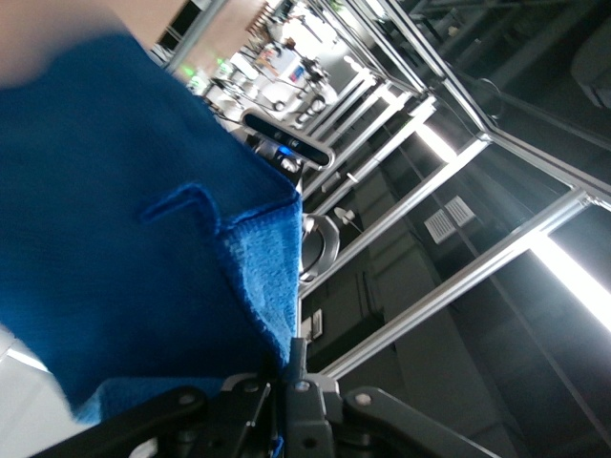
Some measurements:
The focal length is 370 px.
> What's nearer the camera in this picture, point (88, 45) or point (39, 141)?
Point (39, 141)
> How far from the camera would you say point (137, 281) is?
Roughly 13.6 centimetres
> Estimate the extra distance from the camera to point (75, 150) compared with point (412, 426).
Roughly 4.8 centimetres
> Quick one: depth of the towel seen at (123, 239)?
Roughly 13.5 centimetres
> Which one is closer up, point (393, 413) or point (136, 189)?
Point (393, 413)
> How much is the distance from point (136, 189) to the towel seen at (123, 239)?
Roughly 2.0 centimetres
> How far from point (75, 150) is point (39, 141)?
Roughly 1.5 centimetres
